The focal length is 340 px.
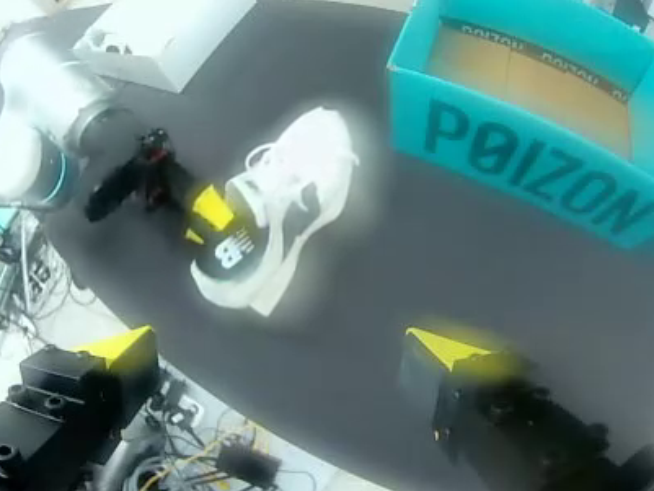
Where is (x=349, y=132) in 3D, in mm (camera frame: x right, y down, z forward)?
(35, -160, 477)

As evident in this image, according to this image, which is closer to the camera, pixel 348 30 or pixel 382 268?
pixel 382 268

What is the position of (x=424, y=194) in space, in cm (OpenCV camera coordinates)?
(12.9, -6.3, 43.5)

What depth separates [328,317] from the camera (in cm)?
41.4

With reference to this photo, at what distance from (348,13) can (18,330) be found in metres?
2.200

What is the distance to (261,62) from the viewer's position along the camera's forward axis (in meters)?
0.547

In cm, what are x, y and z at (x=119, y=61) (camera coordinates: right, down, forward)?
(-41.4, -36.9, 53.2)

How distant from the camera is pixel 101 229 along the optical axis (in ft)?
1.667

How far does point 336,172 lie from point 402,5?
1.794m

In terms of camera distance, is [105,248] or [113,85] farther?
[113,85]

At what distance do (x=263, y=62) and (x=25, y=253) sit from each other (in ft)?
5.997

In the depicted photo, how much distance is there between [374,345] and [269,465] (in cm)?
84.1

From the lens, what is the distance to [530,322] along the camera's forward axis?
37.0 centimetres

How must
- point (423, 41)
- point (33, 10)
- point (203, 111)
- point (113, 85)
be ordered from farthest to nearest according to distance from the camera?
point (33, 10) > point (113, 85) > point (203, 111) > point (423, 41)

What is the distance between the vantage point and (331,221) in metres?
0.436

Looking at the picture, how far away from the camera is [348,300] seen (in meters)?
0.416

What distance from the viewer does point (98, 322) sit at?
1.302 metres

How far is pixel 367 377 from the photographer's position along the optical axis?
0.388 metres

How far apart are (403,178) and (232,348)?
0.315m

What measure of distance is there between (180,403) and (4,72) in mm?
1084

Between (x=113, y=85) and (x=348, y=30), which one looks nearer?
(x=348, y=30)

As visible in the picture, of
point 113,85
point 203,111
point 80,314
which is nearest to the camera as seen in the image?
point 203,111

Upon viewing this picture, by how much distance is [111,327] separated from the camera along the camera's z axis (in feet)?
4.225
